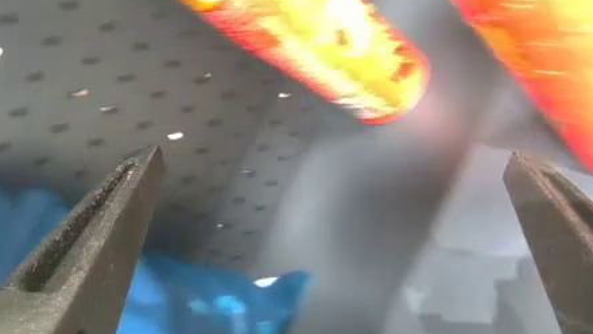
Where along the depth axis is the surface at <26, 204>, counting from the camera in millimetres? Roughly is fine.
235 millimeters
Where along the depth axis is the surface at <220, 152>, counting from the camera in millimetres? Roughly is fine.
369 millimeters
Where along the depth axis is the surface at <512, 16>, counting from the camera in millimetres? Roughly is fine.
132 millimeters
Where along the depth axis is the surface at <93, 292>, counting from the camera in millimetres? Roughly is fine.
82 millimeters
